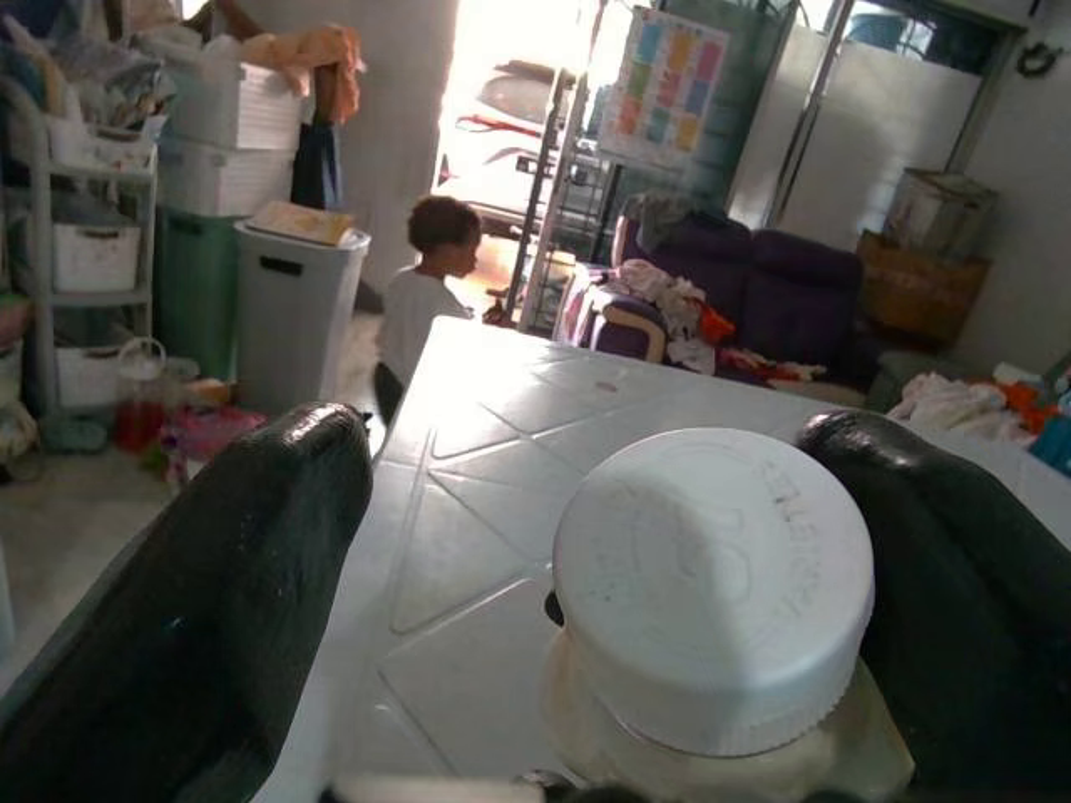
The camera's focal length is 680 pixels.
### What's the distance to the white cap @ <715, 561> from the camera position? I need it in millimetres. Answer in JSON.
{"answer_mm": 69}

### how wide the white cap @ <715, 561> is? I need it in millimetres. Answer in JSON.
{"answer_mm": 31}

